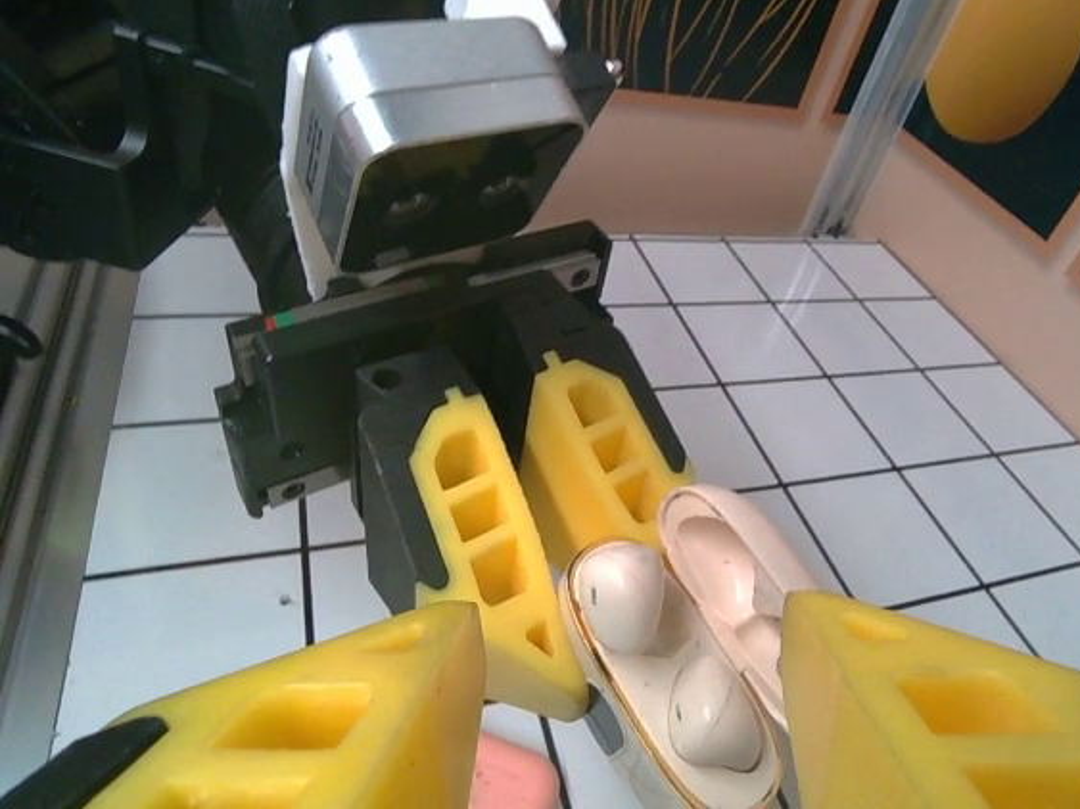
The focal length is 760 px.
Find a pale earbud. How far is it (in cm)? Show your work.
Position in the image: (714, 723)
Edge pixels: (714, 658), (714, 765)
Span in pixels = 765 - 658 = 107 px
True span ~ 1.7 cm
Distance from the camera = focal length * true span / span in pixels = 760 * 1.7 / 107 = 12.1 cm
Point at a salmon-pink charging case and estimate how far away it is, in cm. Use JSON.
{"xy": [731, 568], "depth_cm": 14.6}
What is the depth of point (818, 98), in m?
0.78
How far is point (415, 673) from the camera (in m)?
0.07
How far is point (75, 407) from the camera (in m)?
0.43
